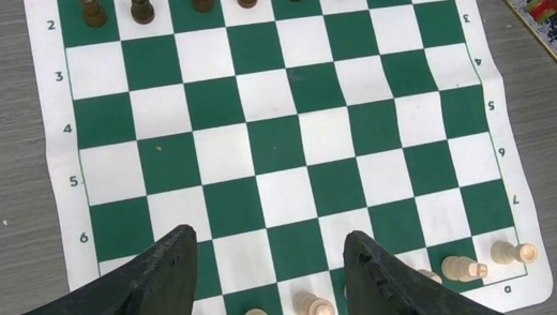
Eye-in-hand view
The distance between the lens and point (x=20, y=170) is 29.6 centimeters.
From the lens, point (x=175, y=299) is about 11.3 centimeters away.
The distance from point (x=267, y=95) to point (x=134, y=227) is 12.8 centimeters.
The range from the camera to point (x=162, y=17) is 33.1 centimeters.
